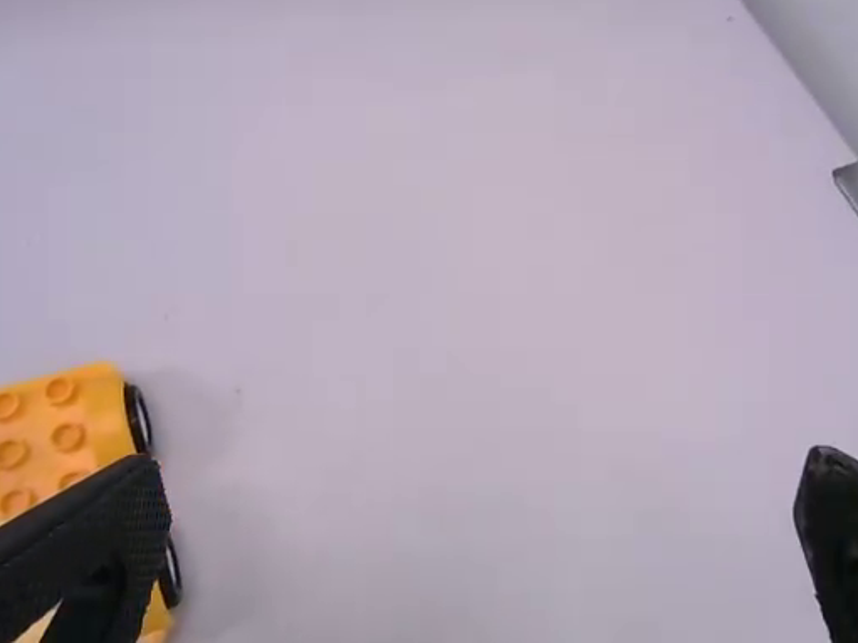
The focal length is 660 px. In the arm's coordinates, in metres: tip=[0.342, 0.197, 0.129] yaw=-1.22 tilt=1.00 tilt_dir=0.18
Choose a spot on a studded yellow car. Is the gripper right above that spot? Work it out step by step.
Studded yellow car: at (62, 450)
Spot straight below the gripper: (366, 572)
Offset right in the picture ≈ -0.101 m
Offset up in the picture ≈ 0.030 m
Picture right, in the arm's axes = (cos(yaw), sin(yaw)) = (cos(-1.22), sin(-1.22)) = (0.344, -0.939)
Picture up, in the arm's axes = (-sin(yaw), cos(yaw)) = (0.939, 0.344)
Move = offset right * picture right + offset up * picture up = -0.101 * (0.344, -0.939) + 0.030 * (0.939, 0.344) = (-0.007, 0.105) m
New position = tip + move = (0.342, 0.197) + (-0.007, 0.105) = (0.335, 0.302) m
Length of the move = sqrt((-0.007)^2 + 0.105^2) = 0.105 m
Lined up (within 0.02 m)? 0.105 >= 0.02, so no
